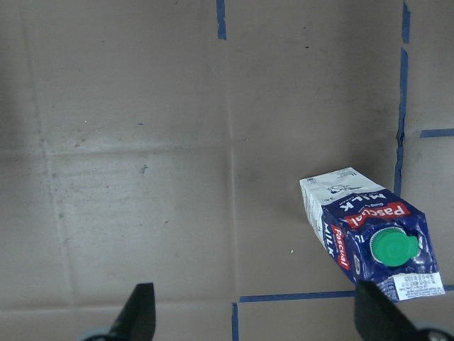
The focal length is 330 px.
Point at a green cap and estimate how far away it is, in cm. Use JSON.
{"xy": [393, 248], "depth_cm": 27.7}
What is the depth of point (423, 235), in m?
0.281
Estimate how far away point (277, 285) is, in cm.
49.6
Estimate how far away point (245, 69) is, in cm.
43.3
